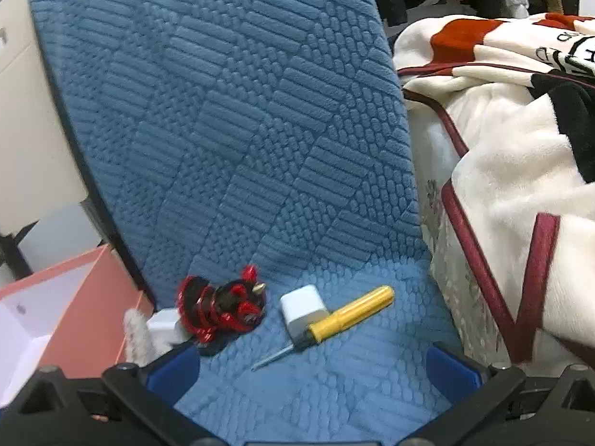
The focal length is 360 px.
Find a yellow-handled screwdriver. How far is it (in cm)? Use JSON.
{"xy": [375, 300], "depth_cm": 34.8}
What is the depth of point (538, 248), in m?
0.126
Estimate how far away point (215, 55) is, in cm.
29.0
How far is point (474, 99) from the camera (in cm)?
28.8
